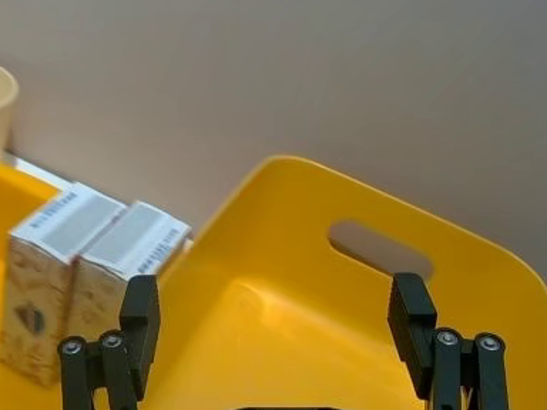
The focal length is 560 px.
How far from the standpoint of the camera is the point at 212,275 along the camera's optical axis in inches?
14.46

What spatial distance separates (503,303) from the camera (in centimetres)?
39.1

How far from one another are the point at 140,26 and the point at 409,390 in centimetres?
33.6

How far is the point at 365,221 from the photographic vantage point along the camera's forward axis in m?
0.41

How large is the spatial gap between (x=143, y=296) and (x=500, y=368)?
0.10 m

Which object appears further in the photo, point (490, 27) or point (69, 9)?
point (69, 9)

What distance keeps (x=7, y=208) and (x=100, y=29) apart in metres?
0.16

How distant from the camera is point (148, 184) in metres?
0.47

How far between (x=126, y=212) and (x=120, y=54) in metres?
0.17

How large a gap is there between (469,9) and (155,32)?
8.56 inches

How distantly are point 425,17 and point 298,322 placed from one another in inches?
9.38

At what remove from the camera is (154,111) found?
44.0 cm

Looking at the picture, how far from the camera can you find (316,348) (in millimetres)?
424

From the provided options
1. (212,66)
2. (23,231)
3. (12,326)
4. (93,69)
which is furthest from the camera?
(93,69)

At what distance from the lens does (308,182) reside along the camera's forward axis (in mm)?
407

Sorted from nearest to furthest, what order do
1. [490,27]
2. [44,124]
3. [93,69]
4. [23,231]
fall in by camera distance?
1. [23,231]
2. [490,27]
3. [93,69]
4. [44,124]

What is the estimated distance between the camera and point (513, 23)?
34.2 cm

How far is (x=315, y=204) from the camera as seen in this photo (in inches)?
16.25

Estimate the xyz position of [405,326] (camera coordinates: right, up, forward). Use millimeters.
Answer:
(36, -34, 160)

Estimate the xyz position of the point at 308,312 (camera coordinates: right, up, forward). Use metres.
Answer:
(0.027, -0.084, 0.445)

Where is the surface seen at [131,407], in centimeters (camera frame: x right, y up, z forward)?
(-3.4, -4.9, 13.5)

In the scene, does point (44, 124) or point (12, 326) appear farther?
point (44, 124)

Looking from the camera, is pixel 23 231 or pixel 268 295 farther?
pixel 268 295
